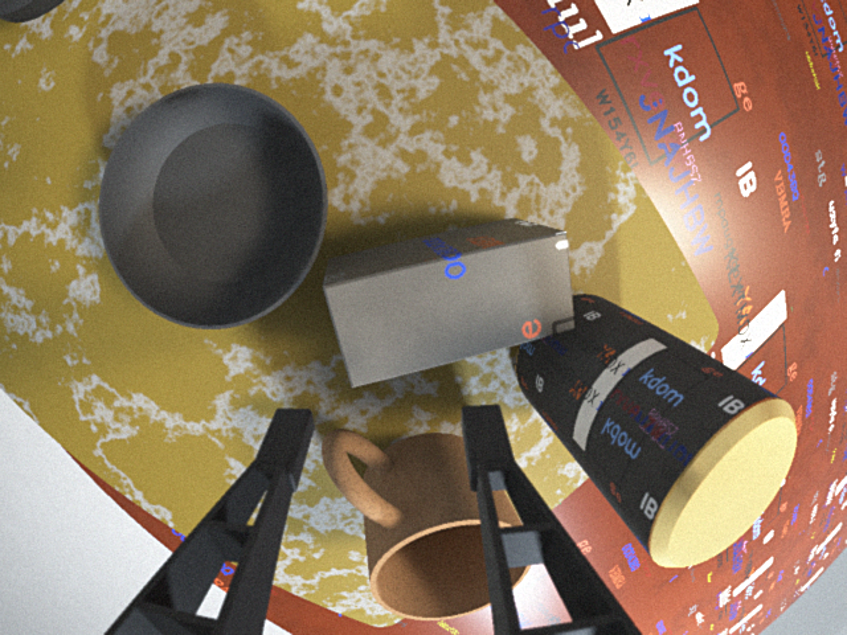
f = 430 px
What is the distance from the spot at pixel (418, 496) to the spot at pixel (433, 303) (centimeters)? 8.6 cm
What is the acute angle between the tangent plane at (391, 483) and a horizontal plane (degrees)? 90°
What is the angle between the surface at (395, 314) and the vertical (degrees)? 90°
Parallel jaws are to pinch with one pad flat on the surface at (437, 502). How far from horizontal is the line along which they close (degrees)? 0°
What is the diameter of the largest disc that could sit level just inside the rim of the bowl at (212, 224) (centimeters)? 8.5 cm
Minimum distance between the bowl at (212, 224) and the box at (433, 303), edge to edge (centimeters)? 0.6 cm
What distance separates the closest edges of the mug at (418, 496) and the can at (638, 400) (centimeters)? 3.6 cm
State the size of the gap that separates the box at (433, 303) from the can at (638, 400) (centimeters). 1.1 cm
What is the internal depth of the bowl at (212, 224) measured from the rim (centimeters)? 2.7 cm
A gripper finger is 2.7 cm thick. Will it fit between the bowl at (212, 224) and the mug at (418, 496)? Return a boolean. true
